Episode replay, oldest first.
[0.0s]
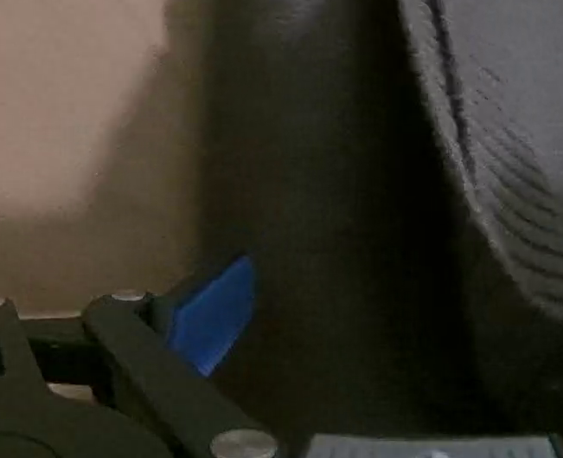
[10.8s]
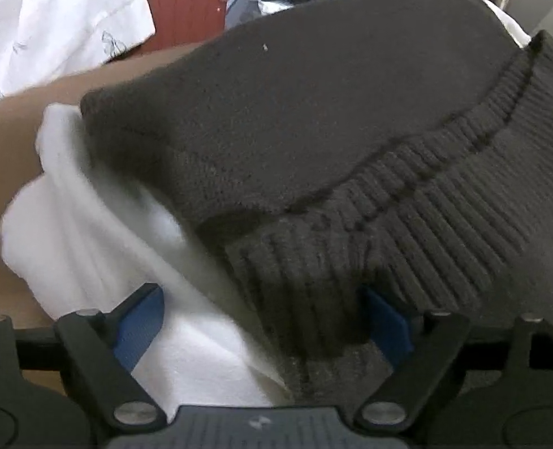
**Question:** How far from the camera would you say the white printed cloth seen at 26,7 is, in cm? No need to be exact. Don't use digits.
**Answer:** Twenty-seven centimetres.

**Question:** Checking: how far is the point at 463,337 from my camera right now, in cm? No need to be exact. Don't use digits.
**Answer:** Nine centimetres.

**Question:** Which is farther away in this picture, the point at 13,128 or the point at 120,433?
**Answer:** The point at 13,128.

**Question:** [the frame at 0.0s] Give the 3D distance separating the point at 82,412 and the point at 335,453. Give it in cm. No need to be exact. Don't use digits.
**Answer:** Three centimetres.

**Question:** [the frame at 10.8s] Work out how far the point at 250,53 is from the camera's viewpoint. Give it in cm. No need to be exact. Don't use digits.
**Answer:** Twenty-one centimetres.

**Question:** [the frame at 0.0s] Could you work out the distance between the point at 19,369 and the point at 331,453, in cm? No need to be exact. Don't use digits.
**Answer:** Five centimetres.

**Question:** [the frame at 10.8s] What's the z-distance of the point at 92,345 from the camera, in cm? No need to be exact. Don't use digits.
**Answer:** Nine centimetres.

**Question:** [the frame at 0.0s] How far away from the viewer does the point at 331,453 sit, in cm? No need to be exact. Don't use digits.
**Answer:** Seven centimetres.

